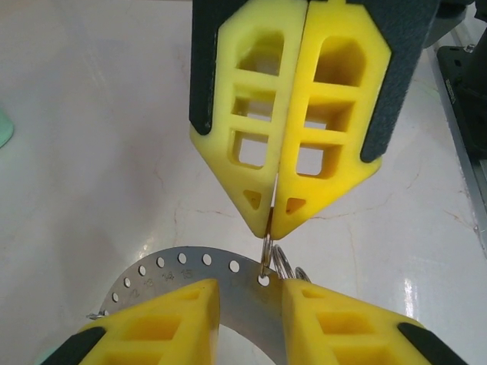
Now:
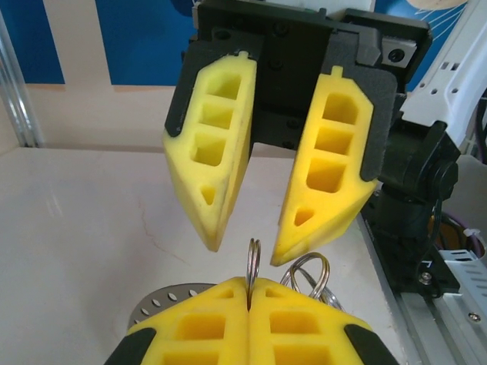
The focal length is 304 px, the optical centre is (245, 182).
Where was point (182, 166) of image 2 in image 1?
moved
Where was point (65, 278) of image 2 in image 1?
[108, 123]
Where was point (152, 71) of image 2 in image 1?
out of view
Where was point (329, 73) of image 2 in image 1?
moved
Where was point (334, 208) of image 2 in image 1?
moved
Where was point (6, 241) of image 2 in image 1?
[48, 87]
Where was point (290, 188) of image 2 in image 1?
moved
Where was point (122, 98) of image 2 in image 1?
out of view
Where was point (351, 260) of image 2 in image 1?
[422, 122]
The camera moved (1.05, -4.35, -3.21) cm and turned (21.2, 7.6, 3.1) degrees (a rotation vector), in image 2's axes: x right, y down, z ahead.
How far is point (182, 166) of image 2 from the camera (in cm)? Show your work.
Same point in image 1: it moved, so can't triangulate
Depth ≈ 9.4 cm
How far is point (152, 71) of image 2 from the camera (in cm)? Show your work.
Same point in image 1: out of view, so can't triangulate
Depth ≈ 64.7 cm
